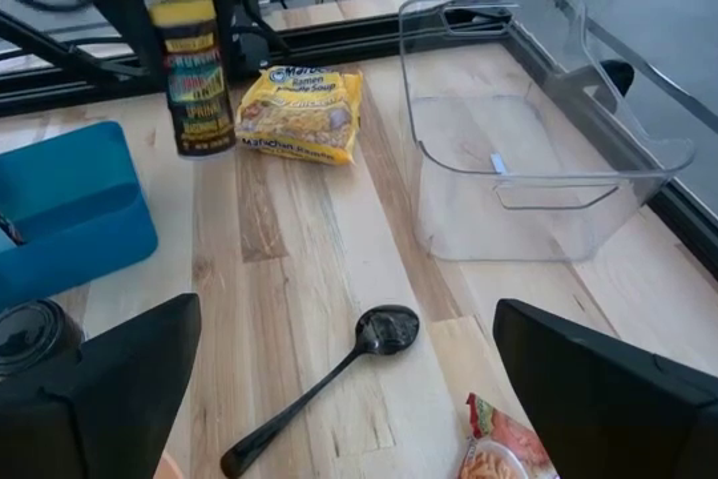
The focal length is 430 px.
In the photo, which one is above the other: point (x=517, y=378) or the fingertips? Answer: The fingertips
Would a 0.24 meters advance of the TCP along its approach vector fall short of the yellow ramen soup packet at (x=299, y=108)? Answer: Yes
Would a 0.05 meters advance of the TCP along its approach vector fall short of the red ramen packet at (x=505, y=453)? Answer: Yes
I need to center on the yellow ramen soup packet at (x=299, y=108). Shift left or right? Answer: left
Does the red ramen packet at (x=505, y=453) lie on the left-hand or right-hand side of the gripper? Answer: right
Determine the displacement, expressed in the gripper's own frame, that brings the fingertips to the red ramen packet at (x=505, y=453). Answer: Right: 0.092 meters; down: 0.126 meters; forward: 0.076 meters
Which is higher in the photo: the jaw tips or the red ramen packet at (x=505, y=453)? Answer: The jaw tips
